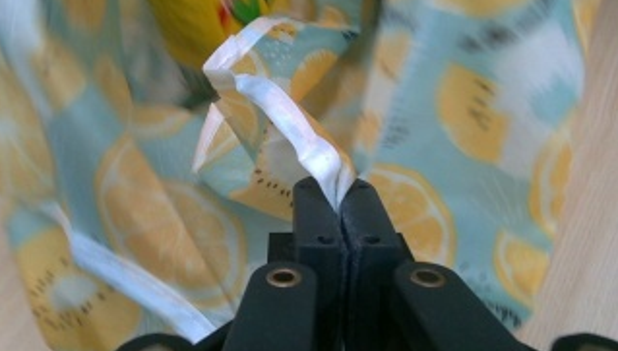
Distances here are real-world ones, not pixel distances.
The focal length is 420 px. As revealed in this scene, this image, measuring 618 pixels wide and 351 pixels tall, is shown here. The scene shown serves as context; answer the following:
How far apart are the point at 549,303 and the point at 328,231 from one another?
0.436 feet

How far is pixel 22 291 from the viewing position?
0.176 metres

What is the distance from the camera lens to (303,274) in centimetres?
7.1

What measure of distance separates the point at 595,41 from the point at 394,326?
230mm

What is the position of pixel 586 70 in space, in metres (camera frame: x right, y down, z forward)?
(0.142, -0.054, 0.224)

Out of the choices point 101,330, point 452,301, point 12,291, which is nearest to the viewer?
point 452,301

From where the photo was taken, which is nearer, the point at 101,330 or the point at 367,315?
the point at 367,315

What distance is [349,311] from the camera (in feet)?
0.261

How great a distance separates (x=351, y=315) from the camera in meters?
0.079

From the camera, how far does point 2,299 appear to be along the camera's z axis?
0.175 m

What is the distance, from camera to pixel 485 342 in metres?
0.056

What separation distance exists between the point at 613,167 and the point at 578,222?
0.034 metres

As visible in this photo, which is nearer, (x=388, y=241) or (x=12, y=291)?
(x=388, y=241)

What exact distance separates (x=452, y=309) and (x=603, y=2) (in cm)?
25.8

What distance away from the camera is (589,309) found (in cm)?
16.9

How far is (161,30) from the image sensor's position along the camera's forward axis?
186 mm

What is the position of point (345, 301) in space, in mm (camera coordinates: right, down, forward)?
(7, 24, 81)

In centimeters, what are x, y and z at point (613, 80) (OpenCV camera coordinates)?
(15.2, -4.8, 22.0)

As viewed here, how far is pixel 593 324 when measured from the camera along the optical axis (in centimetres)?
16.7

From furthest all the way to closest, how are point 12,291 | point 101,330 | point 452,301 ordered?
point 12,291, point 101,330, point 452,301

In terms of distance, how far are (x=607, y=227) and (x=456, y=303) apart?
6.25 inches
